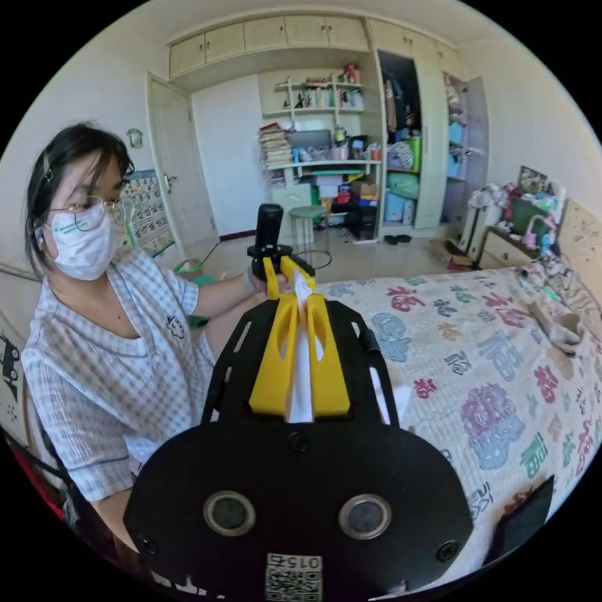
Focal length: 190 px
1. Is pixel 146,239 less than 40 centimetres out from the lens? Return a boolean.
false
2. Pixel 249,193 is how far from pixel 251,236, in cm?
56.3 centimetres
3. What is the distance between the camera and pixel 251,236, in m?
2.324 metres
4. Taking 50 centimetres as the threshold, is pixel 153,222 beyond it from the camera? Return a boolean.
true
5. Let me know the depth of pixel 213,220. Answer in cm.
210.0 centimetres
